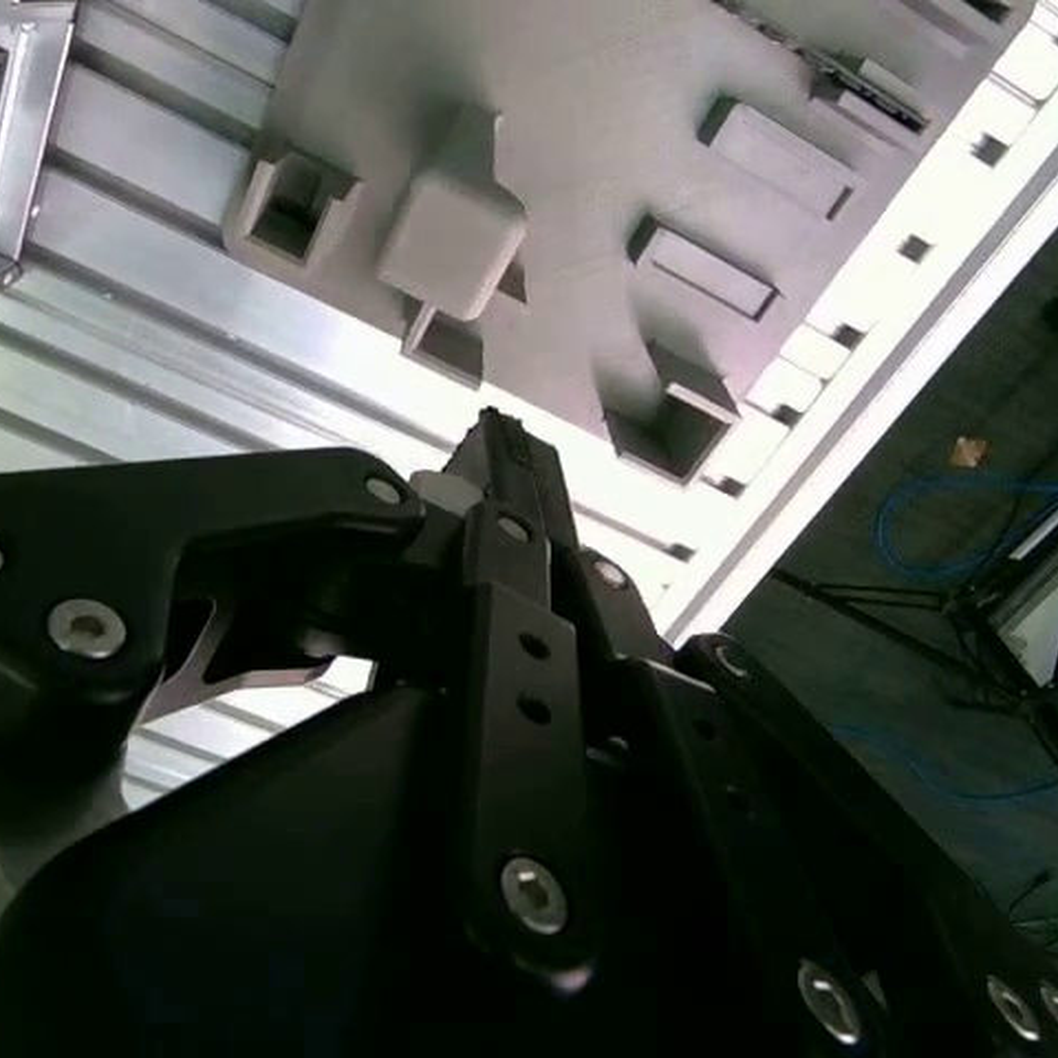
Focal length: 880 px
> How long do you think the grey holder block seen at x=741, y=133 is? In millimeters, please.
approx. 59 mm
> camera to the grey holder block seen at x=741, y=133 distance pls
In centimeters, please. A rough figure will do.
approx. 30 cm
